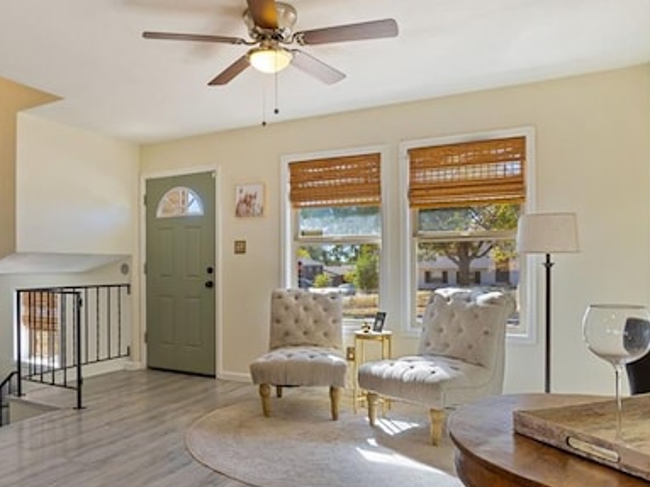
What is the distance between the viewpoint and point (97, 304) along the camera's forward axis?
506 cm

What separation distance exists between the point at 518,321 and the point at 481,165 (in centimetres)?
124

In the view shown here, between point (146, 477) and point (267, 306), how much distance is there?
95.2 inches

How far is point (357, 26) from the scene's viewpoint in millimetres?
2399

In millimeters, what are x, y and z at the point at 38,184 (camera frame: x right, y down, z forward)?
(-2662, -558, 4341)

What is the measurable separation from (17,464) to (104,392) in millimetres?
1680

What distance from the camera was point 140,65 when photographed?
3297 millimetres

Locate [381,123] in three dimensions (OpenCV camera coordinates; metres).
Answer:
(0.45, -1.04, 4.53)

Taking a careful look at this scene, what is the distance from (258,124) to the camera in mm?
4922

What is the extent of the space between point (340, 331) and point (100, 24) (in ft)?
9.47

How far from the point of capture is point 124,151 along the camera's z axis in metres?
5.32

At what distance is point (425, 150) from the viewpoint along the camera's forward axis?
4.35 meters

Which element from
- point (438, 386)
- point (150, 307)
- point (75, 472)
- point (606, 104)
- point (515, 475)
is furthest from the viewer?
point (150, 307)

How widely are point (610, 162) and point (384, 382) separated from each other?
7.27 feet

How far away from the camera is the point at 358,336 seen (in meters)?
4.09

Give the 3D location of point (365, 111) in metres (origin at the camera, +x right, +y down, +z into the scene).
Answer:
(0.33, -1.16, 4.58)

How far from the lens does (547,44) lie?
340 centimetres

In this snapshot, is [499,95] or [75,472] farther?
[499,95]

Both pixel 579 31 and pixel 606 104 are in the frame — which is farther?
pixel 606 104

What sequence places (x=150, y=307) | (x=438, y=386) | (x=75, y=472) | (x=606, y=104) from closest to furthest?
(x=75, y=472) < (x=438, y=386) < (x=606, y=104) < (x=150, y=307)

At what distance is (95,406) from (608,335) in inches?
151

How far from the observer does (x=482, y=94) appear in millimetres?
4231
